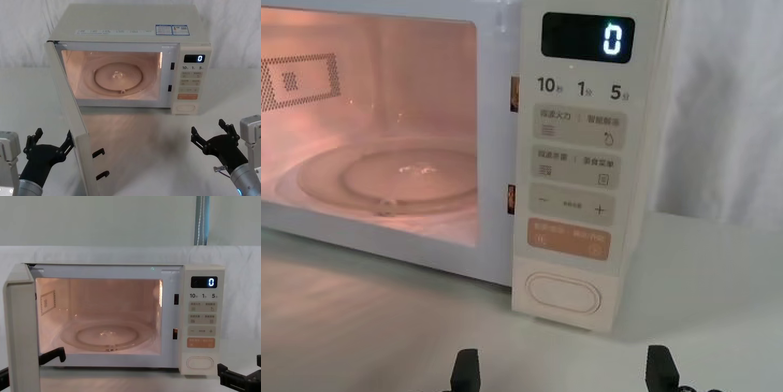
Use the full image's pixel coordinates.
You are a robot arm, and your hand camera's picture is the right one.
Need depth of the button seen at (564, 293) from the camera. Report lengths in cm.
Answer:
30.9 cm
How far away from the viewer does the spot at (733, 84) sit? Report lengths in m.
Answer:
0.542 m
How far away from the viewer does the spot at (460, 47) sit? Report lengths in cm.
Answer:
59.0 cm
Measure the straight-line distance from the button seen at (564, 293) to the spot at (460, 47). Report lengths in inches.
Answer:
16.1 in
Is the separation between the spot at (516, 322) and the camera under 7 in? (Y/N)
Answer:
N
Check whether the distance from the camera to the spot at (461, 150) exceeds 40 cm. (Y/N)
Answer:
Y
